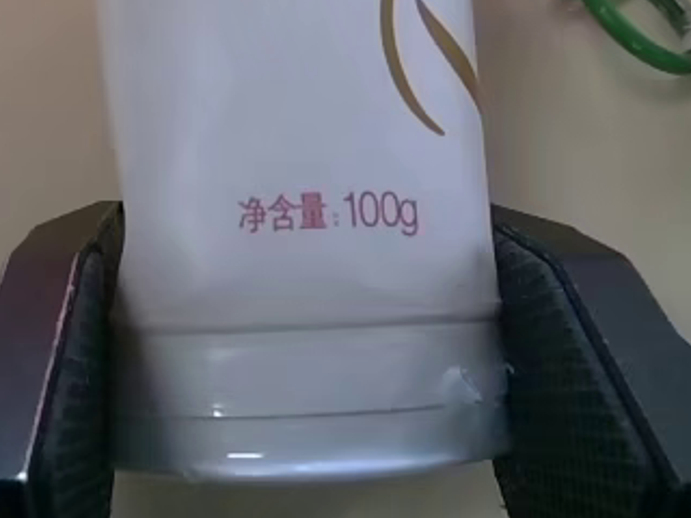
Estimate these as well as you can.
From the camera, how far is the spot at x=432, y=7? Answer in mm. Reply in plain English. Measured from the camera, the spot at x=432, y=7 is 88 millimeters away.
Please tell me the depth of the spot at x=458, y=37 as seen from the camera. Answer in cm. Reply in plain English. Measured from the camera, the spot at x=458, y=37 is 9.1 centimeters away.
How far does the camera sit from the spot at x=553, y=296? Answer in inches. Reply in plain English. The camera is separated from the spot at x=553, y=296 by 3.1 inches.
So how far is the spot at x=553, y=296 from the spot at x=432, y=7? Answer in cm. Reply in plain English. Measured in 3D, the distance from the spot at x=553, y=296 to the spot at x=432, y=7 is 3.2 centimeters.
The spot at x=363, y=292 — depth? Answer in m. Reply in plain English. From the viewpoint of this photo, the spot at x=363, y=292 is 0.079 meters away.
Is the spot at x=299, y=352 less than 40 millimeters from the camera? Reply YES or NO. NO
